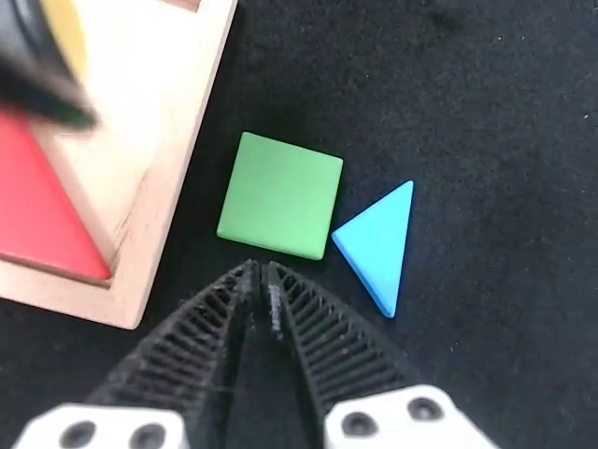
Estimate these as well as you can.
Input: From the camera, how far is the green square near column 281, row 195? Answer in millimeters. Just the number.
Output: 145
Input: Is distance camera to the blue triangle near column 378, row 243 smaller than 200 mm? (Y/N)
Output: Y.
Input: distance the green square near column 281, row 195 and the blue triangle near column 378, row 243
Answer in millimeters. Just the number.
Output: 38
